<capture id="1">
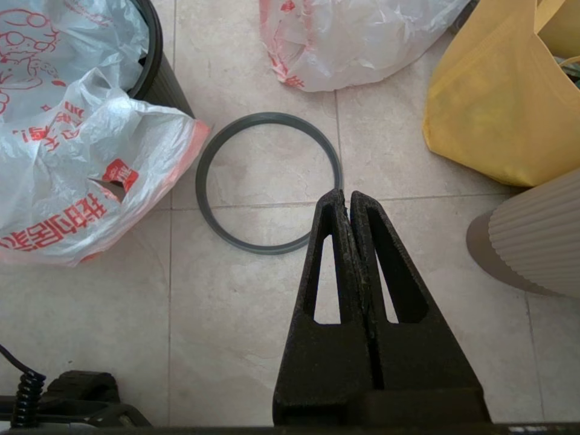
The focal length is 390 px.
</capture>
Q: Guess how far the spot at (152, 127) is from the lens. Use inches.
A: 18.1
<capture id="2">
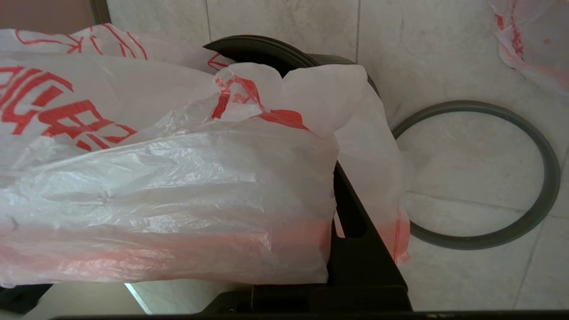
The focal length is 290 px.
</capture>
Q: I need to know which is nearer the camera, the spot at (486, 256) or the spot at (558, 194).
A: spot at (558, 194)
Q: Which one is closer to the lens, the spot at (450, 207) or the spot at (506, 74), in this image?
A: spot at (506, 74)
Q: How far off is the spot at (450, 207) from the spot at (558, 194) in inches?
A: 5.4
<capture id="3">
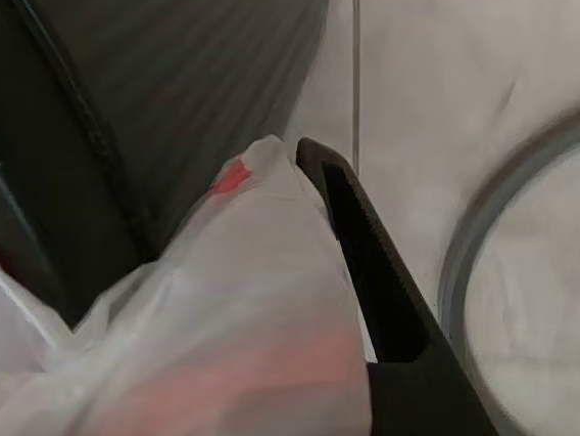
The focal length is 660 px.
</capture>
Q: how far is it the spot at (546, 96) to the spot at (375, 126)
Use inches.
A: 3.0
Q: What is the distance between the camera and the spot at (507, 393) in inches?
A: 14.4
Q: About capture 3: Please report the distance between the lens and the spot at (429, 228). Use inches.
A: 13.2
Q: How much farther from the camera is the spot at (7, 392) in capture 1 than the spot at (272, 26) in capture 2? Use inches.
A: 5.5
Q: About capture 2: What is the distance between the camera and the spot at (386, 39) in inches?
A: 16.4
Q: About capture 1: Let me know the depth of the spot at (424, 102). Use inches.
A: 27.0
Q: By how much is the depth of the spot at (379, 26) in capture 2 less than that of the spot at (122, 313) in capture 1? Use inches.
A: 9.3
